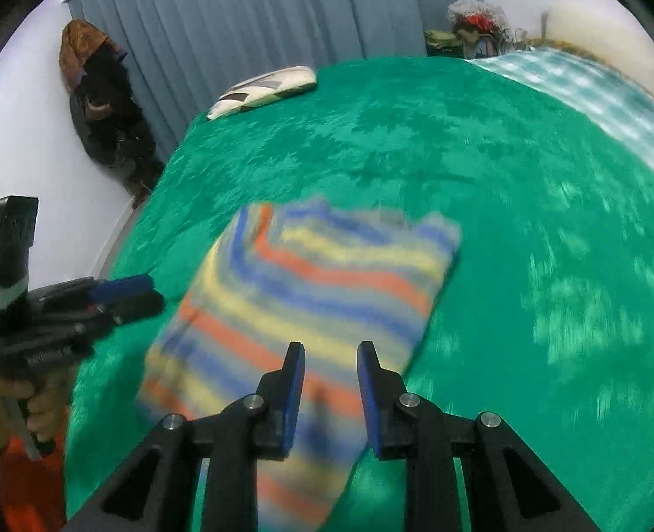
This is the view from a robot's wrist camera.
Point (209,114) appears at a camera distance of 753mm.
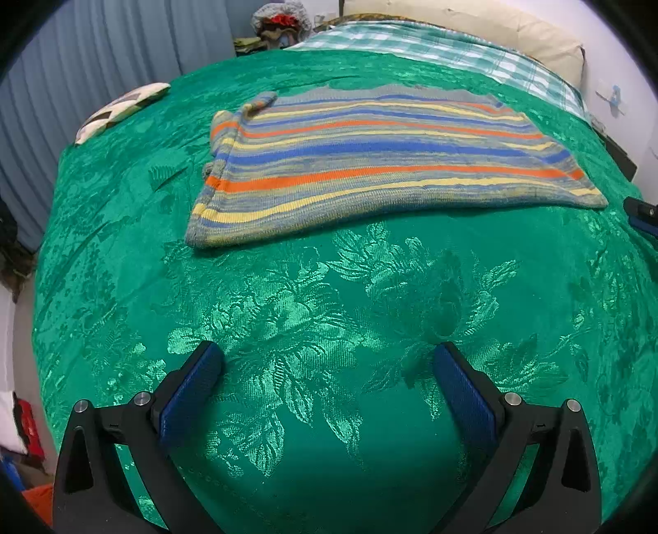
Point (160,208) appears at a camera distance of 153mm.
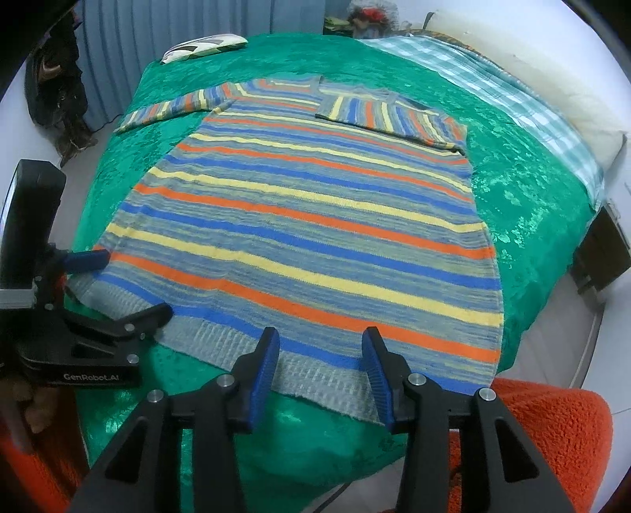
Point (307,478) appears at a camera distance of 97mm.
